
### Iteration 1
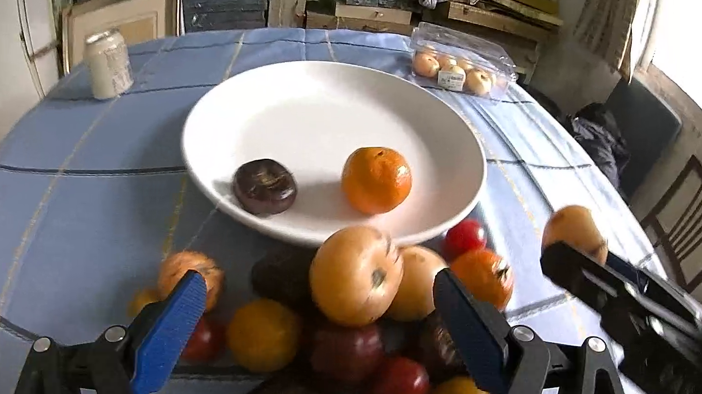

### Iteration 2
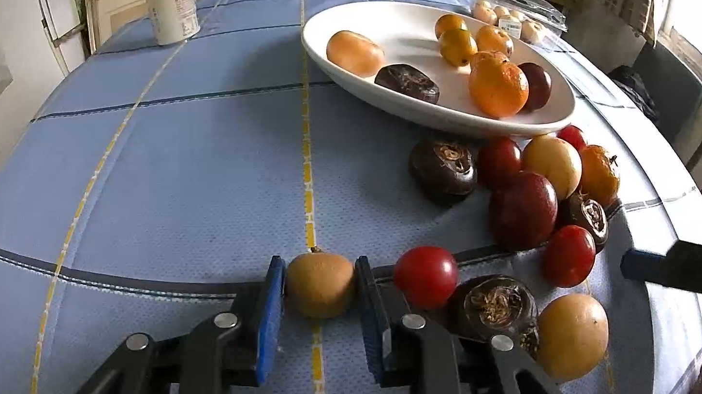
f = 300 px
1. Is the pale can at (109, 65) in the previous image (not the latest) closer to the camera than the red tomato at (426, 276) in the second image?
no
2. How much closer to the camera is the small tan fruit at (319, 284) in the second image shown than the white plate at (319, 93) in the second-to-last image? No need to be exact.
9 inches
